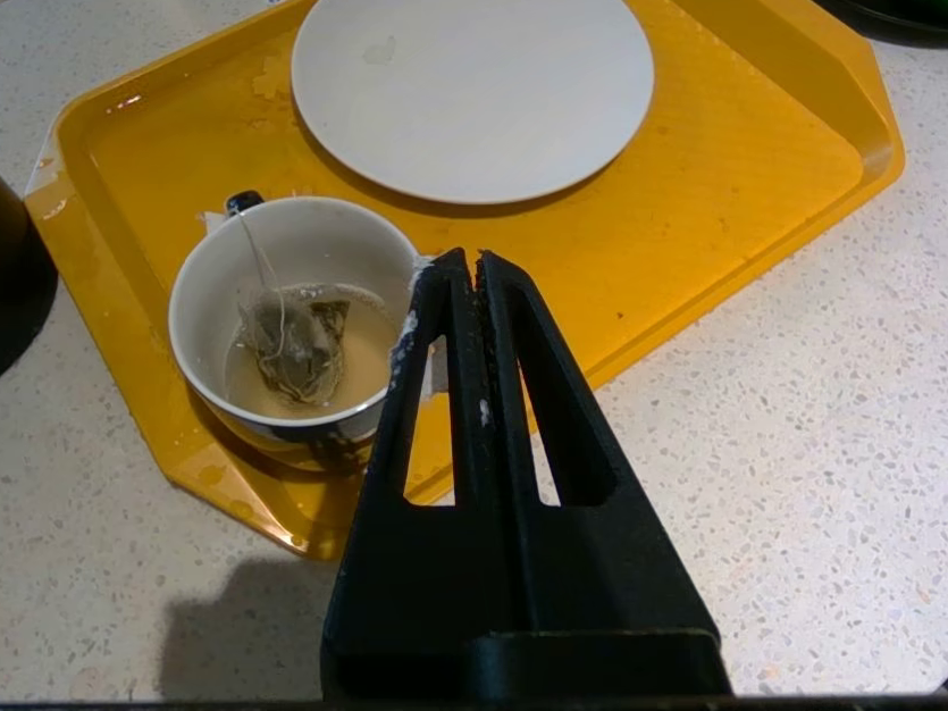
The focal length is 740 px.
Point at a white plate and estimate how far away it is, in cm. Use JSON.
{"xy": [476, 65], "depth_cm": 42.2}
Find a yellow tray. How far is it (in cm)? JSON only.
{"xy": [763, 150], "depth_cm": 40.6}
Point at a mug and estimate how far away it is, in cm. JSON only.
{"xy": [329, 243], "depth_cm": 28.4}
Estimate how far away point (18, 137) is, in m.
0.41
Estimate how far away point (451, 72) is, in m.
0.42
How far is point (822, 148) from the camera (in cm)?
40.7
